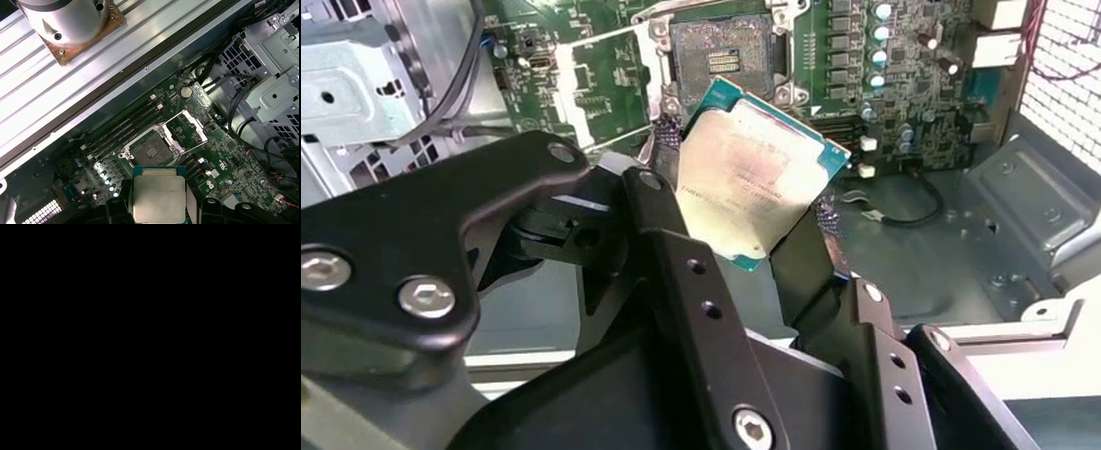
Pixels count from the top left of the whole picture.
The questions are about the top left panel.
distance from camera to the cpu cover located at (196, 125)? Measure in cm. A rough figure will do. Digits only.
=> 28
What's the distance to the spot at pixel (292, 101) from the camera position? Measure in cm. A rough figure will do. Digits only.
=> 25
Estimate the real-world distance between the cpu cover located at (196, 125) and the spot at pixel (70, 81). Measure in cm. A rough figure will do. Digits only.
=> 25
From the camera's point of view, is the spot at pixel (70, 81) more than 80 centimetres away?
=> no
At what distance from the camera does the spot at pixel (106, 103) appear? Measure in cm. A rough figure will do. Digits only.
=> 19
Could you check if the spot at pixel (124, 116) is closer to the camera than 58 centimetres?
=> yes
